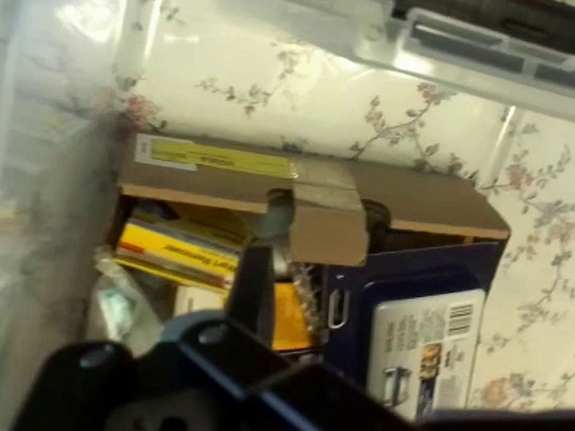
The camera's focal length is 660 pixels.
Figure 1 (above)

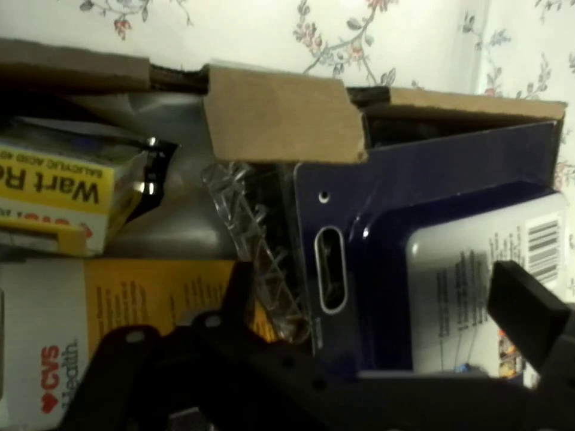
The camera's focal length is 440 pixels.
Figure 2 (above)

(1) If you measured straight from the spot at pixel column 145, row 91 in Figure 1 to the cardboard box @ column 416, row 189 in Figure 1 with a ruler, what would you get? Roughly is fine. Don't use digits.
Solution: twenty-two centimetres
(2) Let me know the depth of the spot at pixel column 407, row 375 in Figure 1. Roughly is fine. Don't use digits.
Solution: forty-eight centimetres
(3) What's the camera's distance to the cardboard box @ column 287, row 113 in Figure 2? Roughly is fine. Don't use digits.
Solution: fourteen centimetres
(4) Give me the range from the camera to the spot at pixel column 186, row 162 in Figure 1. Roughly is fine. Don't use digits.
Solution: forty-six centimetres
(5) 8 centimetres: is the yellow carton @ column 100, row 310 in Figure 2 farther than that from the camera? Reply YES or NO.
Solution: YES
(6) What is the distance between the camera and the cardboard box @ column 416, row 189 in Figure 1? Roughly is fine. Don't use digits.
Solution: fifty-one centimetres
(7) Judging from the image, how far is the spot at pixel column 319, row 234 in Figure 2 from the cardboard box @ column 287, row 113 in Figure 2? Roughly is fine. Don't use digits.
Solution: four centimetres
